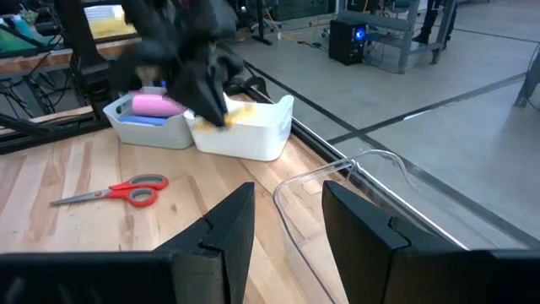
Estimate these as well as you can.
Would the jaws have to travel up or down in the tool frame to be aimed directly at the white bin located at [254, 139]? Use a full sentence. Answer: For pointing at the white bin located at [254, 139], the required vertical shift in the gripper frame is down.
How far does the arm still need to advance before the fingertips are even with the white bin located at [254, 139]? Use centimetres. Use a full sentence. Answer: Projected onto the approach axis, the distance from the fingertips to the white bin located at [254, 139] comes to 38.0 cm.
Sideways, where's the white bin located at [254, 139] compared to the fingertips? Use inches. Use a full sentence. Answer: The horizontal offset in the image from the tool tip to the white bin located at [254, 139] is 1.5 in to the left.
